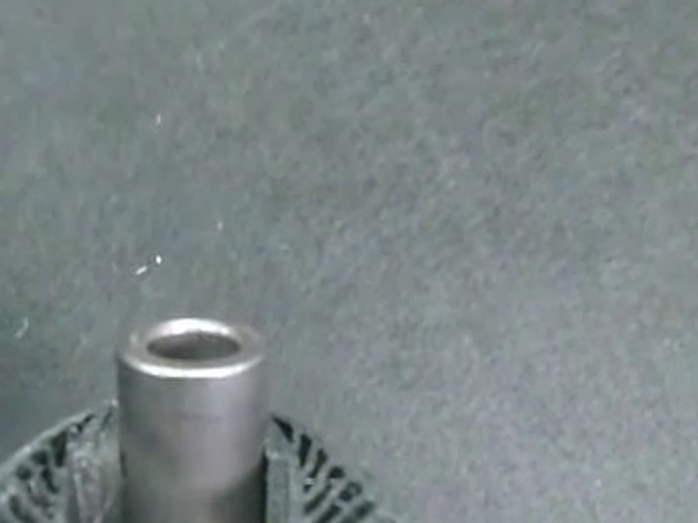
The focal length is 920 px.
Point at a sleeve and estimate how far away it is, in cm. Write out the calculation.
Pixel: (189, 465)
Edge pixels: (122, 473), (262, 473)
Span in the image = 262 - 122 = 140 px
Real span: about 1.8 cm
Distance from the camera = focal length * real span / span in the image = 920 * 1.8 / 140 = 11.8 cm
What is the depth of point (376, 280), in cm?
18.0
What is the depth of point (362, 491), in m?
0.108
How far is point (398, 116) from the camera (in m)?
0.183
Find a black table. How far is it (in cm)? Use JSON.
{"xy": [490, 112], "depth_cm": 18.5}
